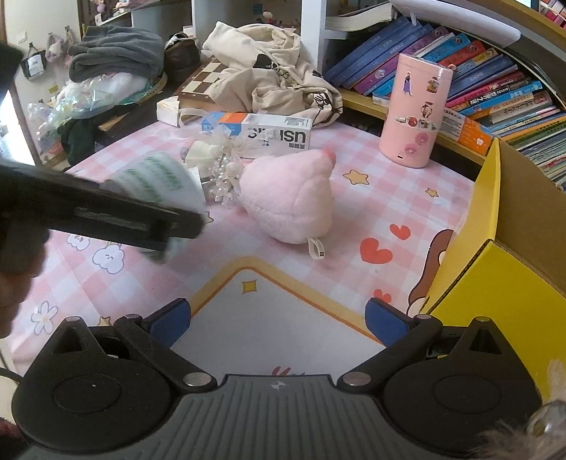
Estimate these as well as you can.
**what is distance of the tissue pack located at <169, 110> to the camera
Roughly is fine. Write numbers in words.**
forty-three centimetres

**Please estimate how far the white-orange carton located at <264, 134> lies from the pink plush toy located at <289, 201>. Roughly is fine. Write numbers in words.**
sixteen centimetres

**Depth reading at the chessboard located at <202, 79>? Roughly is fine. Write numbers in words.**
forty-six centimetres

